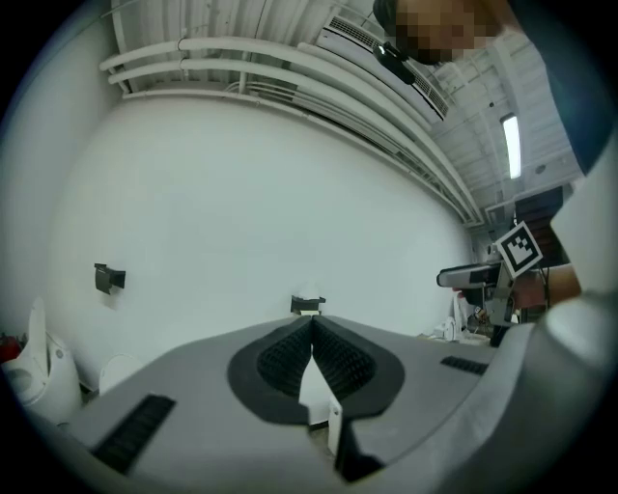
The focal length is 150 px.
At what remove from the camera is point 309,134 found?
1.044 m

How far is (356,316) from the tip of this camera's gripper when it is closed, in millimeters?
948

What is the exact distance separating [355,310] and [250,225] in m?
0.843

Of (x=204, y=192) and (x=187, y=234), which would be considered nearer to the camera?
(x=187, y=234)

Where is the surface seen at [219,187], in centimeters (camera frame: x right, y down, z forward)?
(-50.8, -33.1, 71.3)

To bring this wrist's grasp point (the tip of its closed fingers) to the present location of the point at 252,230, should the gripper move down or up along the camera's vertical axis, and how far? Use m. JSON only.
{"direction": "up", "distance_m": 0.140}

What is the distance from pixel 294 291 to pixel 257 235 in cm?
36.4

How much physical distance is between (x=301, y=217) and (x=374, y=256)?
615mm

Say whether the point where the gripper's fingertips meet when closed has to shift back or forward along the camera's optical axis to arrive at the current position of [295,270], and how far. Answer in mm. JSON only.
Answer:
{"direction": "forward", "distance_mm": 692}

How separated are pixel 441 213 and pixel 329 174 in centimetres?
213.3

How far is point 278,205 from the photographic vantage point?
2.726 feet

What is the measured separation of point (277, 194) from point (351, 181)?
2.049 ft

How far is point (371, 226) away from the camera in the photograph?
1092 mm

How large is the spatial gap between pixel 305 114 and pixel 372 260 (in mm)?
1286

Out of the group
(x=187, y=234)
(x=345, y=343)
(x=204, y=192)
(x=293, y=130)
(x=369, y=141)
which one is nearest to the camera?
(x=345, y=343)

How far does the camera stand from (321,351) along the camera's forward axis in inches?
3.64

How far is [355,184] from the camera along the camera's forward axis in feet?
3.670

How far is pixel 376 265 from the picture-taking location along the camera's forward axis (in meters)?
1.039

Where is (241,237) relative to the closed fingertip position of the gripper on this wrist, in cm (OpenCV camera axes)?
(-36.4, -9.7, 61.2)

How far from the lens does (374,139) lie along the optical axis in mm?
1243

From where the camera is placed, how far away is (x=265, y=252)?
0.754 meters

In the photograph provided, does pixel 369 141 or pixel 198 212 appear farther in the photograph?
pixel 369 141

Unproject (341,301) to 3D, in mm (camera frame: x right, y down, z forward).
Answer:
(198, 350, 875)

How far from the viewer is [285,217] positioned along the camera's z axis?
0.834 meters

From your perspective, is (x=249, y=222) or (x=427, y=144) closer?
(x=249, y=222)

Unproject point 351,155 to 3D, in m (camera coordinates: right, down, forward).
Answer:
(0.385, -0.831, 1.185)

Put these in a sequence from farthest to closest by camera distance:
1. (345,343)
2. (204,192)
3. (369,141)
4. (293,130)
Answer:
(369,141) → (293,130) → (204,192) → (345,343)
